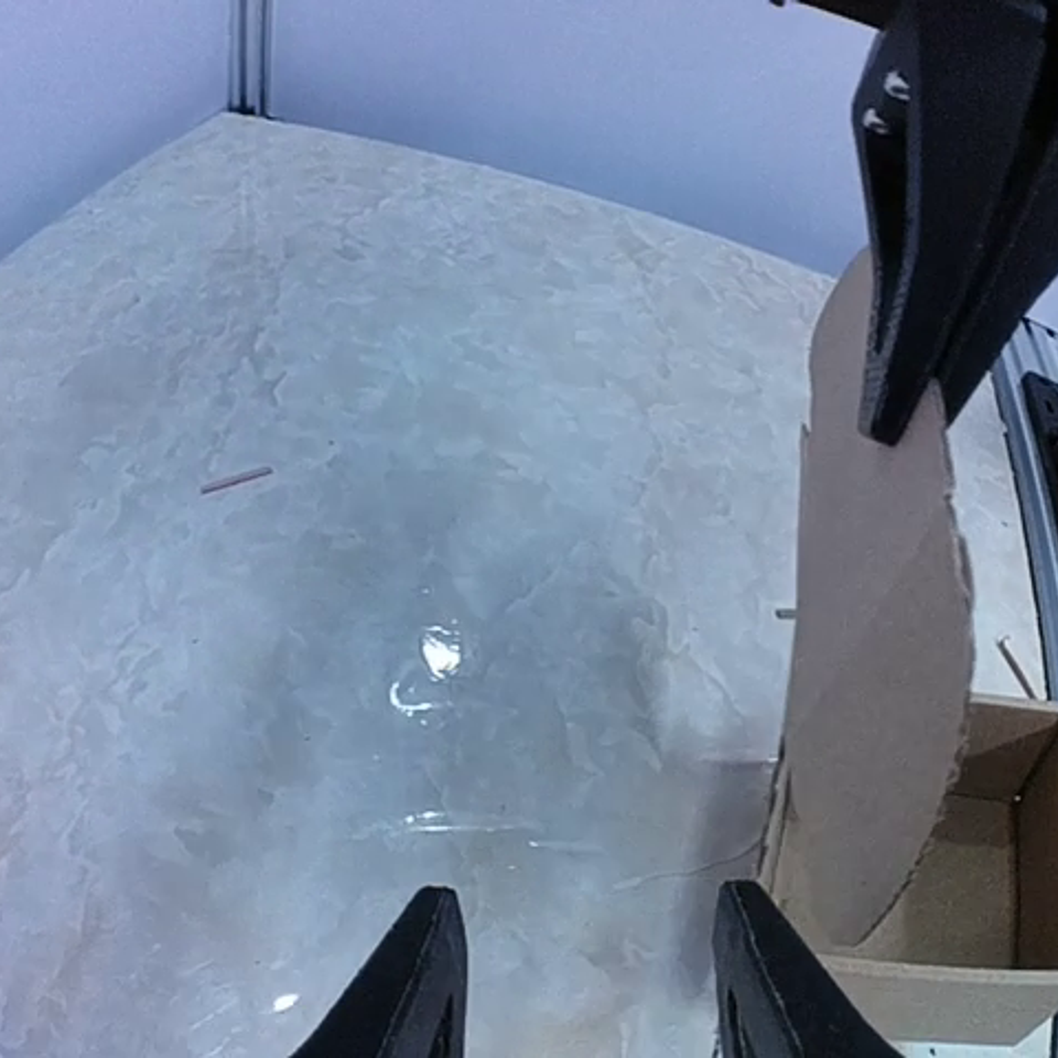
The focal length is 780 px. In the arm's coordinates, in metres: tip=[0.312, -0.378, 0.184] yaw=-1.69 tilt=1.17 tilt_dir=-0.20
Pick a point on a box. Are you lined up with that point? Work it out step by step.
Box: at (931, 946)
Going straight down, the gripper lands at: (494, 1018)
Gap right in the picture ≈ 0.158 m
Gap up in the picture ≈ 0.015 m
Picture right, in the arm's axes = (cos(yaw), sin(yaw)) = (cos(-1.69), sin(-1.69)) = (-0.119, -0.993)
Picture up, in the arm's axes = (-sin(yaw), cos(yaw)) = (0.993, -0.119)
Move = gap right × picture right + gap up × picture up = 0.158 × (-0.119, -0.993) + 0.015 × (0.993, -0.119) = (-0.004, -0.159) m
Target = tip + move = (0.312, -0.378) + (-0.004, -0.159) = (0.308, -0.537) m
Length of the move = √((-0.004)² + (-0.159)²) = 0.159 m
Lined up (within 0.02 m)? 0.159 ≥ 0.02, so no
